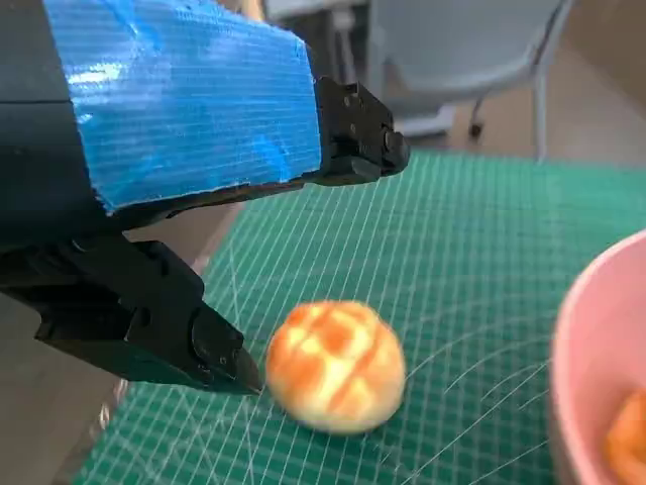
Need depth of the round bun from the camera. Give it in cm. Roughly is fine. Write numbers in words.

twenty centimetres

i wonder if the round bun is wider than 4 centimetres
Return a boolean.

true

